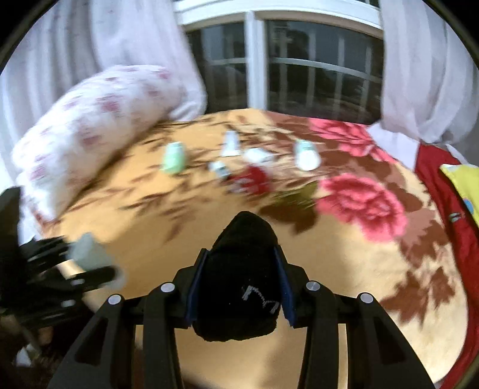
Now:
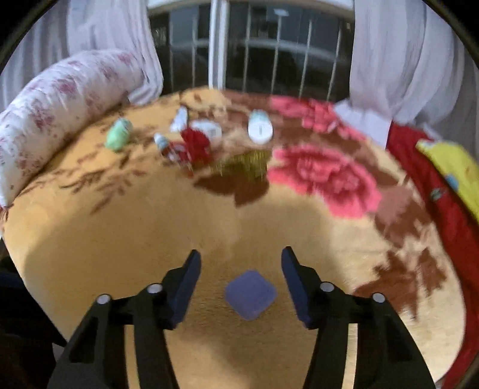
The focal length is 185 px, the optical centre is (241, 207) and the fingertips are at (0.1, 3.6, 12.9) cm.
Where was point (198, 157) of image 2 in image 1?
[258, 188]
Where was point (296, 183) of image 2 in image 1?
[339, 212]
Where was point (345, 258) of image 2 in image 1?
[373, 279]
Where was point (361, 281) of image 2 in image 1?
[382, 297]
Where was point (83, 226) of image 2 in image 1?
[160, 250]
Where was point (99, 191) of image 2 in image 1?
[167, 215]
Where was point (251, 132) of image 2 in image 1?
[298, 160]
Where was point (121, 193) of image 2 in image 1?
[191, 219]
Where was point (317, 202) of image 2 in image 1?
[355, 230]
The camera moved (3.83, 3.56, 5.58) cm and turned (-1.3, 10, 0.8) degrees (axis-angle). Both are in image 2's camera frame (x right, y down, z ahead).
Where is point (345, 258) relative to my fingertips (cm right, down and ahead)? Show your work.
Match in image 1: (373, 279)
Lens distortion: too large to triangulate
Depth by eye: about 16.5 cm
Right of the camera: about 10.9 cm
Down from the camera: about 5.4 cm
From the fingertips = (right, down, depth) - fingertips = (10.9, 5.4, 16.5) - (0.1, 3.6, 12.9) = (10.8, 1.8, 3.6) cm
Would the fingertips close on that exact spot? no
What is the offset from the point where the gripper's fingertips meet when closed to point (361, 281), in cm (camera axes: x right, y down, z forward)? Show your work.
Match in image 1: (382, 297)
Lens distortion: too large to triangulate
Depth by eye: about 13.9 cm
Right of the camera: about 11.6 cm
Down from the camera: about 7.1 cm
From the fingertips = (right, down, depth) - fingertips = (11.6, 7.1, 13.9) - (0.1, 3.6, 12.9) = (11.5, 3.5, 1.0) cm
Would the fingertips close on that exact spot? no
